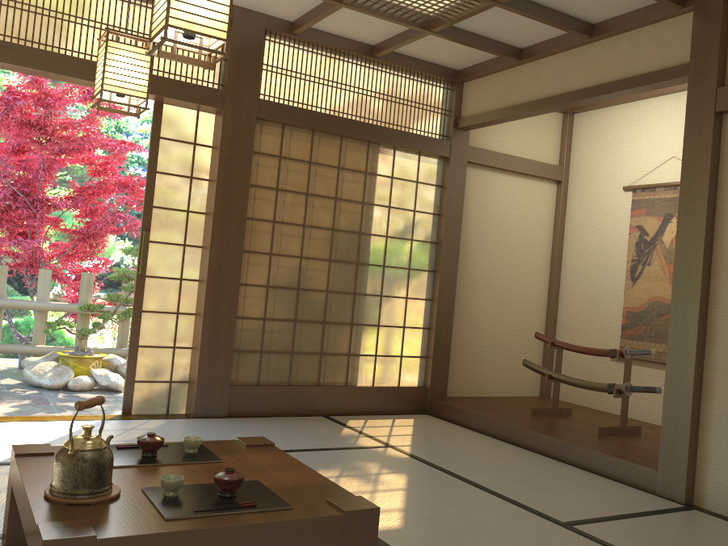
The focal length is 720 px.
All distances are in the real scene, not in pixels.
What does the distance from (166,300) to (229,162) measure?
109cm

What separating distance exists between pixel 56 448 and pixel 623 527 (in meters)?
2.60

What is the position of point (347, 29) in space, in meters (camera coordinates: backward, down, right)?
(-5.46, -1.87, -0.13)

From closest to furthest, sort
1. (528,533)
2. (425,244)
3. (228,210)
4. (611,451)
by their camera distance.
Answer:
(528,533), (611,451), (228,210), (425,244)

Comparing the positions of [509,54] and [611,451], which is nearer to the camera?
[611,451]

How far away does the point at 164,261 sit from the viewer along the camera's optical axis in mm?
5202

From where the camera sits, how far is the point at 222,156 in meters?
5.18

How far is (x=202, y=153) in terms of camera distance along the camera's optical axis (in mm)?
5311

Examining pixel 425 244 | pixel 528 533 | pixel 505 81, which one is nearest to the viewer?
pixel 528 533

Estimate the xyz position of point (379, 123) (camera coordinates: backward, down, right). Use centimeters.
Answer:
(-593, -125, 13)

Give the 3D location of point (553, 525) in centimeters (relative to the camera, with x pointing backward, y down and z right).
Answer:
(-342, 120, 90)

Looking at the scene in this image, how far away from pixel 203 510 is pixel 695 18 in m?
3.87

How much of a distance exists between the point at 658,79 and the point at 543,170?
2.34 meters

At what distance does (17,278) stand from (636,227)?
27.7 ft

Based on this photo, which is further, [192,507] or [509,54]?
[509,54]

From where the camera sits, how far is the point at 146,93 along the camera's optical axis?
349cm

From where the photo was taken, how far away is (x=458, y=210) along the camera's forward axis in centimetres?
625

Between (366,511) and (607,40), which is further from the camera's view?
(607,40)

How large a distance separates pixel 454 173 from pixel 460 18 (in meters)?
1.67

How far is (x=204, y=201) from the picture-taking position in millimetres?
5333

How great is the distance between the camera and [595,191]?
6.60 meters

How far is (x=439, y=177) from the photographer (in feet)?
20.5

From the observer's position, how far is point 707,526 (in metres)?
3.62
